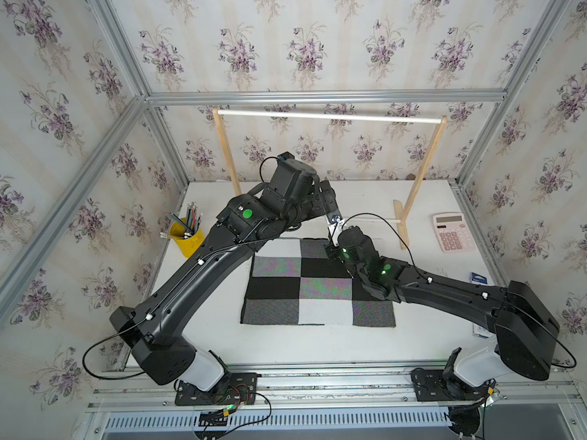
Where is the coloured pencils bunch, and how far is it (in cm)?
(189, 228), 95.7 cm
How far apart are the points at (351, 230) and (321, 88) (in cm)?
57.4
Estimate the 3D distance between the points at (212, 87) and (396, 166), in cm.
77.3
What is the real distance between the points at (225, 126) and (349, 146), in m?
0.480
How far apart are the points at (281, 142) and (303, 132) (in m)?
0.097
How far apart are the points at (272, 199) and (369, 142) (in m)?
0.768
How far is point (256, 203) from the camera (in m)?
0.458
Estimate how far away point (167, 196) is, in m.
1.150
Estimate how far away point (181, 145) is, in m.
1.139
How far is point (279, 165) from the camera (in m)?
0.471
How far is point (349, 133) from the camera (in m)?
1.109
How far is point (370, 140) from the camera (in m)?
1.142
